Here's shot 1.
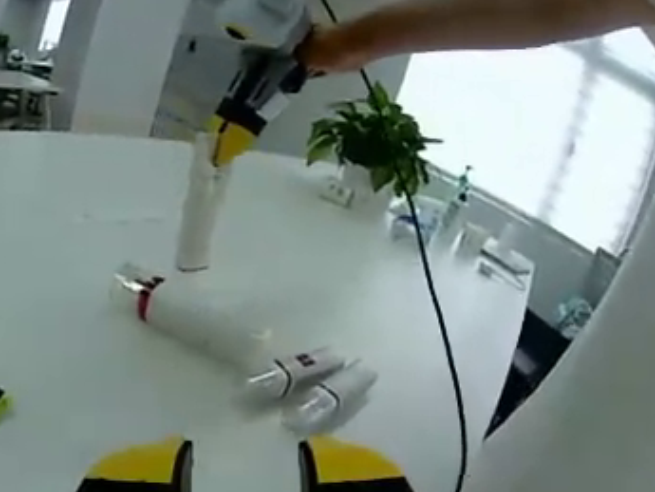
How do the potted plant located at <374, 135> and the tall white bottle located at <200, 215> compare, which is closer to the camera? From the camera's viewpoint, the closer of the potted plant located at <374, 135> and the tall white bottle located at <200, 215> is the tall white bottle.
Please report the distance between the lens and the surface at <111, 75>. In this image, the depth of the surface at <111, 75> is roughly 2.336 m.
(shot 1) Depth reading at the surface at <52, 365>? Measured from the camera, the surface at <52, 365> is 0.256 m away.
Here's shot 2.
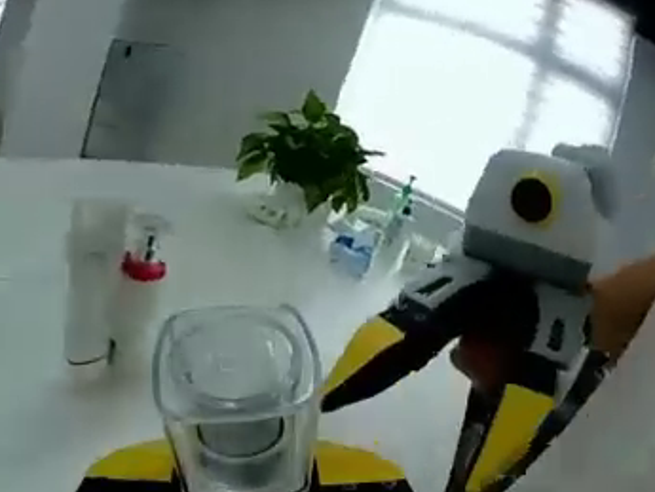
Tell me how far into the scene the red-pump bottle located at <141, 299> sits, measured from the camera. From where the picture was taken, the red-pump bottle located at <141, 299> is about 0.326 m away.
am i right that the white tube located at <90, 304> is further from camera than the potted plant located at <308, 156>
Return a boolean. false
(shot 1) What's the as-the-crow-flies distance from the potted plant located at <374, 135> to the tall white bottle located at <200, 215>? The tall white bottle located at <200, 215> lies at a distance from the potted plant located at <374, 135> of about 0.797 m.
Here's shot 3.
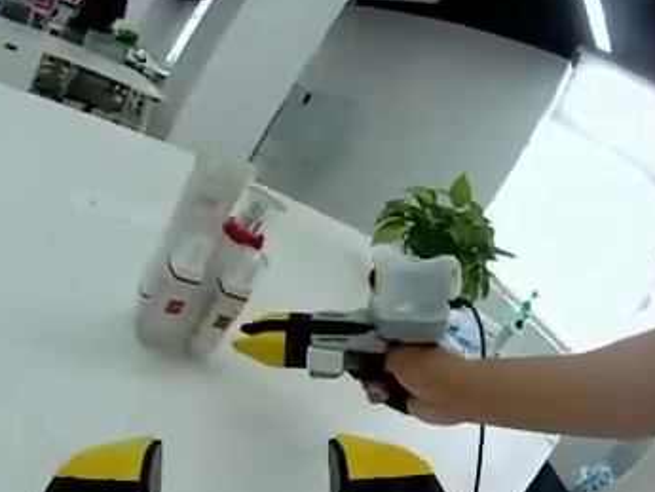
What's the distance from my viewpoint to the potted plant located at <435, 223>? The potted plant located at <435, 223> lies at roughly 1.003 m from the camera.
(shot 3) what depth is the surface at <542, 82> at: The z-distance from the camera to the surface at <542, 82> is 2.399 m.
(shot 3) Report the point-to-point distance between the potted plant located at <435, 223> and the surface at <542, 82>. From the potted plant located at <435, 223> to the surface at <542, 82> it is 2.192 m.
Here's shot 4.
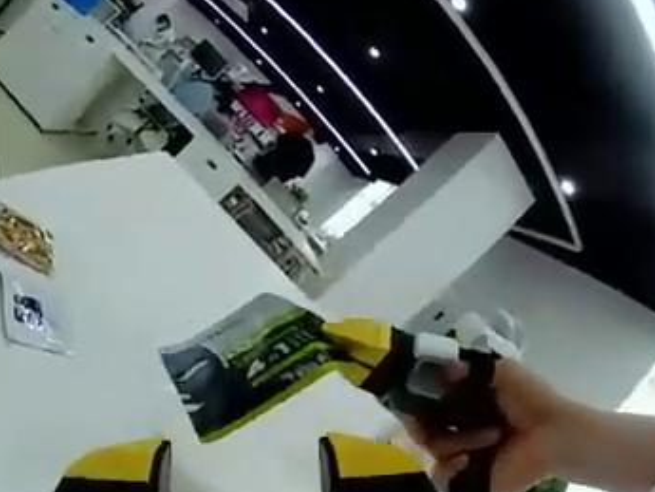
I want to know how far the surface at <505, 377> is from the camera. The range from the camera to the surface at <505, 377> is 0.260 m.
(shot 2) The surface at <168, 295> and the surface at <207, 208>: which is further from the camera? Of the two, the surface at <168, 295> and the surface at <207, 208>, the farther is the surface at <207, 208>.
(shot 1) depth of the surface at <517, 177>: The estimated depth of the surface at <517, 177> from the camera is 2.298 m.
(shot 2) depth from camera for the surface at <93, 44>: The photo places the surface at <93, 44> at a depth of 2.214 m.
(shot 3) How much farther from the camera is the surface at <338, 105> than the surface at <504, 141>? Seen from the camera, the surface at <338, 105> lies further off than the surface at <504, 141> by about 0.975 m.
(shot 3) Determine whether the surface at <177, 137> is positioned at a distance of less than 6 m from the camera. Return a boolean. true
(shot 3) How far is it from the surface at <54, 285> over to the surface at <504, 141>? Between the surface at <54, 285> and the surface at <504, 141>, the distance is 2.767 m.
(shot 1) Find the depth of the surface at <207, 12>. Looking through the camera, the surface at <207, 12> is about 3.263 m away.
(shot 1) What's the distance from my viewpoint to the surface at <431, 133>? The surface at <431, 133> lies at roughly 2.539 m from the camera.
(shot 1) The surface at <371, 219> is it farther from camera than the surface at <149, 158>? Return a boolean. true
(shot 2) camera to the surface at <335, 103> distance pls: Measured from the camera, the surface at <335, 103> is 2.531 m away.
